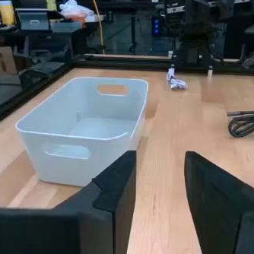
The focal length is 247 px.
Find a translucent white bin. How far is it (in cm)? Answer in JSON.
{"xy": [87, 128], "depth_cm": 45.8}
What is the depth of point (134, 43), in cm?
306.7
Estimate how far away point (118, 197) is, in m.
0.065
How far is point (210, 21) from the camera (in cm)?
55.5
